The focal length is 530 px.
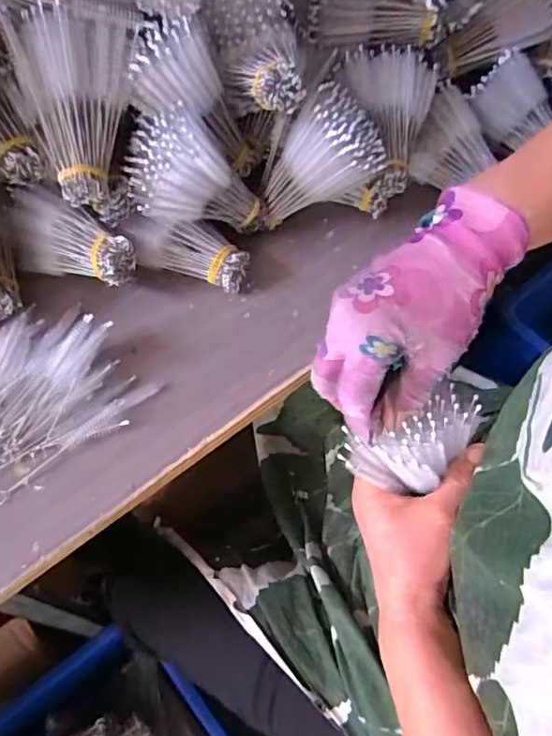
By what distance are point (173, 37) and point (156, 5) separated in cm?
2.6

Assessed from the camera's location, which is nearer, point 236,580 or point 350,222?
point 236,580

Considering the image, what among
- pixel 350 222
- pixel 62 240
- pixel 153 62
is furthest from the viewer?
pixel 350 222

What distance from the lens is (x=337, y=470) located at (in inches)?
20.94

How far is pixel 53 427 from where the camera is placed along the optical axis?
391 mm

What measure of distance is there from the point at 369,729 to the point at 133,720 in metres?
0.440

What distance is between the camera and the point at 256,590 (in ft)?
1.486

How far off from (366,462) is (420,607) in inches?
3.69

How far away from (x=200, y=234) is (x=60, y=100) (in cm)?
13.3

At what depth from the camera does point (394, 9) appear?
513mm

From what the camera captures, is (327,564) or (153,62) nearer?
(153,62)

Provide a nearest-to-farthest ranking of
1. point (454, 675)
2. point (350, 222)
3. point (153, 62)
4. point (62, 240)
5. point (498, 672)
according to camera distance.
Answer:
point (498, 672) < point (454, 675) < point (153, 62) < point (62, 240) < point (350, 222)

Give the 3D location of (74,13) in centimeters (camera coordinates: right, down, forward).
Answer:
(-13.5, -22.9, 37.8)

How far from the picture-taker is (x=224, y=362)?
44.7 cm

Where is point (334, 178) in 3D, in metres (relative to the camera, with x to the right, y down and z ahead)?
(0.045, -0.147, 0.453)

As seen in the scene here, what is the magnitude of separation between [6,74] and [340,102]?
25.3cm

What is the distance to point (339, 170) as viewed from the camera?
0.442m

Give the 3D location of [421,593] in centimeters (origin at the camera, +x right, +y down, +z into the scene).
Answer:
(8.8, 14.0, 31.3)

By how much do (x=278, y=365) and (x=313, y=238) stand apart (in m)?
0.144

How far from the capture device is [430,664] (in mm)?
288

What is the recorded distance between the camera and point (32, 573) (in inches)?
13.57

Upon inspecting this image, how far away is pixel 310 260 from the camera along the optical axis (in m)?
0.509
